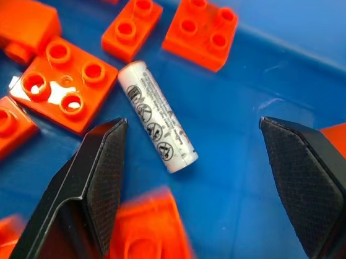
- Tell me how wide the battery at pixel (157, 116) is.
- Maybe 0.6 inches.
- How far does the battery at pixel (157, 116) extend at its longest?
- 2.0 inches end to end.
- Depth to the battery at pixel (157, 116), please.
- I'd estimate 4.1 inches.
